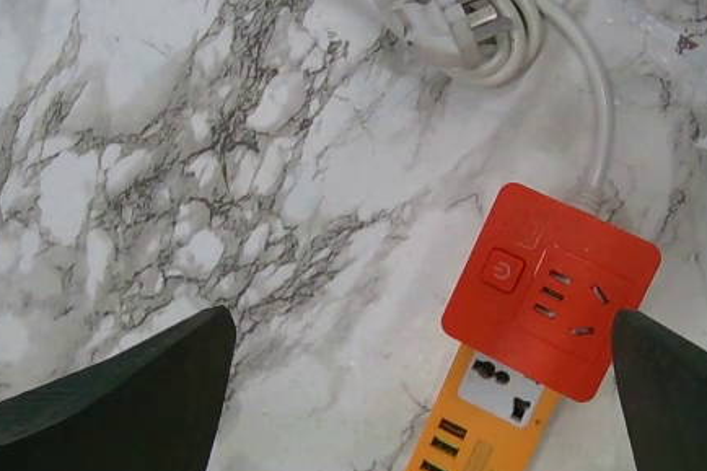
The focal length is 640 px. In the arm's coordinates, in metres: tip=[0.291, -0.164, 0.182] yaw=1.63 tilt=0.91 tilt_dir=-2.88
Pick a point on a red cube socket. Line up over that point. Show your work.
Red cube socket: at (548, 279)
Spot straight below the gripper: (485, 299)
Error right in the image ≈ 0.022 m
Error up in the image ≈ 0.007 m
Image right, in the arm's axes = (cos(yaw), sin(yaw)) = (cos(1.63), sin(1.63)) = (-0.059, 0.998)
Image up, in the arm's axes = (-sin(yaw), cos(yaw)) = (-0.998, -0.059)
Move = error right × image right + error up × image up = 0.022 × (-0.059, 0.998) + 0.007 × (-0.998, -0.059) = (-0.008, 0.022) m
New position = tip + move = (0.291, -0.164) + (-0.008, 0.022) = (0.283, -0.142) m
Distance to move = √((-0.008)² + 0.022²) = 0.023 m
Lined up to begin with (within 0.02 m)? 0.023 ≥ 0.02, so no
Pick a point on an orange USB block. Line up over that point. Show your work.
Orange USB block: at (489, 414)
Spot straight below the gripper: (485, 299)
Error right in the image ≈ -0.010 m
Error up in the image ≈ -0.056 m
Image right, in the arm's axes = (cos(yaw), sin(yaw)) = (cos(1.63), sin(1.63)) = (-0.059, 0.998)
Image up, in the arm's axes = (-sin(yaw), cos(yaw)) = (-0.998, -0.059)
Move = error right × image right + error up × image up = -0.010 × (-0.059, 0.998) + (-0.056) × (-0.998, -0.059) = (0.056, -0.007) m
New position = tip + move = (0.291, -0.164) + (0.056, -0.007) = (0.347, -0.171) m
Distance to move = √(0.056² + (-0.007)²) = 0.056 m
Lined up to begin with (within 0.02 m)? 0.056 ≥ 0.02, so no
